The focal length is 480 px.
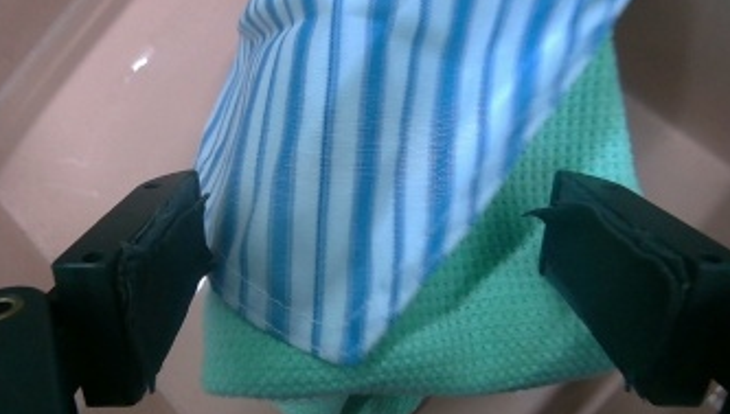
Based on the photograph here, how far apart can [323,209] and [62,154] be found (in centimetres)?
14.3

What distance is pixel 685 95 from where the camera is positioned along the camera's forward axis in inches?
5.33

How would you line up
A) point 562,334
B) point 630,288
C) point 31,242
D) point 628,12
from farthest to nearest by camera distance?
point 31,242 > point 628,12 > point 562,334 > point 630,288

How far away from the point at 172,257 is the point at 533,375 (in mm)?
77

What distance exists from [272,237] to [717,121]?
12.6cm

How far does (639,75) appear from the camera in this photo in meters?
0.14

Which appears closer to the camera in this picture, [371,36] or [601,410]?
[371,36]

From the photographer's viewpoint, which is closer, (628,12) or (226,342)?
(226,342)

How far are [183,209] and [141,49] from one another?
0.394ft

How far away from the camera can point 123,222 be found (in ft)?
0.26

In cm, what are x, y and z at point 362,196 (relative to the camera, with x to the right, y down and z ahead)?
(-0.1, -0.2, 8.8)

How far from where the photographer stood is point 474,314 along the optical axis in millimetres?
101

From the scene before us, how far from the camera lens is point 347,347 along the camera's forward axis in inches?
3.49

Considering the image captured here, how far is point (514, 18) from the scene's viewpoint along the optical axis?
8.6 cm

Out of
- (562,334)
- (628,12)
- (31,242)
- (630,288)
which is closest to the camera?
(630,288)

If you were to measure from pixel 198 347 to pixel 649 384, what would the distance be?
13.6 cm

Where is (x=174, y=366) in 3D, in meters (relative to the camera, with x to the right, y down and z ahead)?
(-0.067, 0.056, 0.162)

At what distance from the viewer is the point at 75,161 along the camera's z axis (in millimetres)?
177

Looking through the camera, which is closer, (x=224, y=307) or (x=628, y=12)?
(x=224, y=307)

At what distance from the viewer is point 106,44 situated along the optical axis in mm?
180

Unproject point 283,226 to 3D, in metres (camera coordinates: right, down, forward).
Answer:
(-0.016, 0.004, 0.092)

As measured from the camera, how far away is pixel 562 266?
9.0 centimetres

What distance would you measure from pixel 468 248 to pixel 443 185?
21mm
